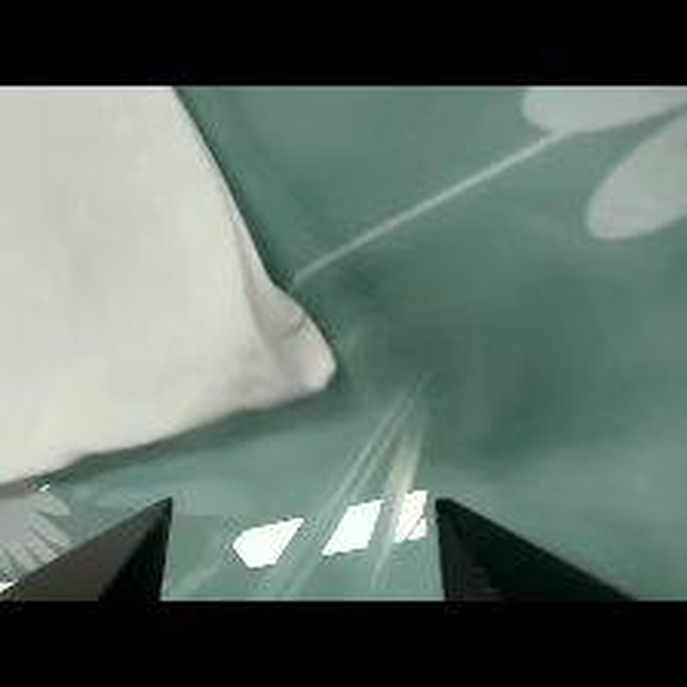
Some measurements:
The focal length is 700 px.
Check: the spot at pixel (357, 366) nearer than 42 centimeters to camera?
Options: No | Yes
Yes
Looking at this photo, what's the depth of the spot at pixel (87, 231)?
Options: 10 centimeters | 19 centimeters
19 centimeters
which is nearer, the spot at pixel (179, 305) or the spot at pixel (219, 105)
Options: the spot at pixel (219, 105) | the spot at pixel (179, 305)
the spot at pixel (219, 105)
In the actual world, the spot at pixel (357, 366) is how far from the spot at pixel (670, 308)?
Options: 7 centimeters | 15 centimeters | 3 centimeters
7 centimeters
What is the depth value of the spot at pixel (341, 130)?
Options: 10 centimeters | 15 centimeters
15 centimeters
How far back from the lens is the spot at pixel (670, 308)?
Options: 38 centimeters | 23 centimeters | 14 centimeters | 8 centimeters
14 centimeters
